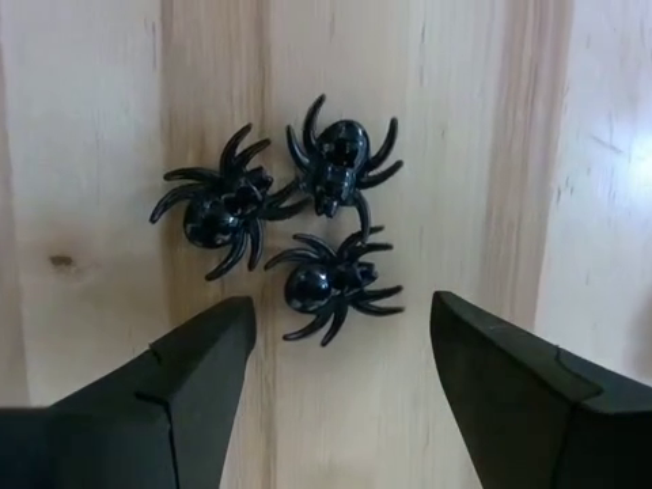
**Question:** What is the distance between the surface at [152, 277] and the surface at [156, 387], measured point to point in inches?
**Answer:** 1.7

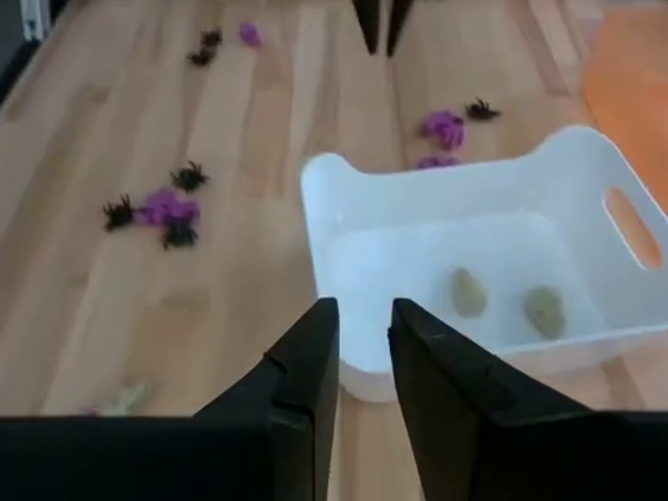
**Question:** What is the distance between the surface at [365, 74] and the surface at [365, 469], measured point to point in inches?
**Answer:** 13.9

